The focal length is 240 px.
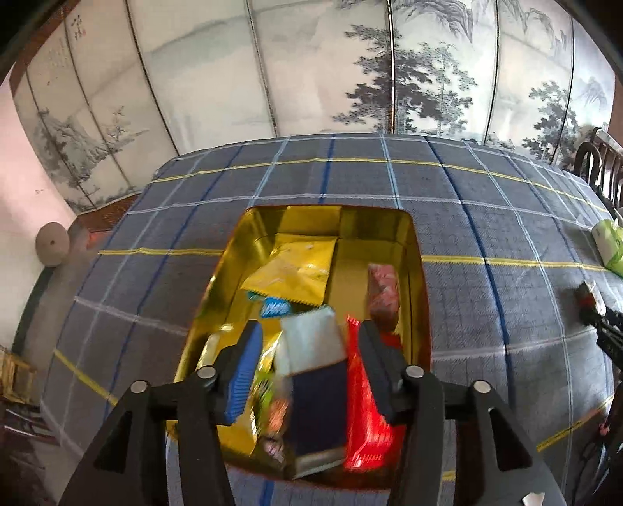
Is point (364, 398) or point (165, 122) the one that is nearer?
point (364, 398)

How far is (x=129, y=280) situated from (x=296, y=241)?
0.26 metres

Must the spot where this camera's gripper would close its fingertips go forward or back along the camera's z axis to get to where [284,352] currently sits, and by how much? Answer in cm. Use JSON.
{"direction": "forward", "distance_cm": 3.3}

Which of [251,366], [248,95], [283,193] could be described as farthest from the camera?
[248,95]

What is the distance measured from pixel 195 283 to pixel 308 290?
14.6 cm

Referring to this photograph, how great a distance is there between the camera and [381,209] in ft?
0.73

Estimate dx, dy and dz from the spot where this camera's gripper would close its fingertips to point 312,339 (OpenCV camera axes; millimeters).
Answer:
(2, 19, 37)

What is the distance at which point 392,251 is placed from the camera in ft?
0.83

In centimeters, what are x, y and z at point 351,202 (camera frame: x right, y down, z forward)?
(5.5, -8.5, 31.4)

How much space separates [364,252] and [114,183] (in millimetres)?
1635

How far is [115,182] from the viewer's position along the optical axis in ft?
3.55

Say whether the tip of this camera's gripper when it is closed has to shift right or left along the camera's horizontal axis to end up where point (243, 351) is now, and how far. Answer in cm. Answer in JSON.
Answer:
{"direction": "left", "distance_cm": 2.6}

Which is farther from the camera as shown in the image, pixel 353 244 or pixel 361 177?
pixel 361 177

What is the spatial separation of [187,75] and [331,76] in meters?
0.59

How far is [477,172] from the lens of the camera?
0.34 metres

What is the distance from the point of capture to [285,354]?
0.16 metres

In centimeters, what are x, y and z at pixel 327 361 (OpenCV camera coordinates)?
(1.2, 6.6, 15.6)

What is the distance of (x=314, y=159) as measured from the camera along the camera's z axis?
1.321 ft

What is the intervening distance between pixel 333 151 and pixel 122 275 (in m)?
0.43

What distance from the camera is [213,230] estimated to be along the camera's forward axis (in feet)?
1.03

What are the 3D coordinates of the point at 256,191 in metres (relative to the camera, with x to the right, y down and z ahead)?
(-0.085, -0.116, 0.360)

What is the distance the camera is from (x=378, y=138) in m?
0.44

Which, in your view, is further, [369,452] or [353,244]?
[353,244]

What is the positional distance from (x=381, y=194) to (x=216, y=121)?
91.4 centimetres

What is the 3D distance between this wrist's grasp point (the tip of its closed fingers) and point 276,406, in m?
0.06

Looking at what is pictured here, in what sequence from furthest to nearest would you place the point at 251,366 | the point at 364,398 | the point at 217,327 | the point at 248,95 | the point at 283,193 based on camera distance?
the point at 248,95
the point at 283,193
the point at 217,327
the point at 364,398
the point at 251,366

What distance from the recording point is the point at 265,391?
0.439 ft
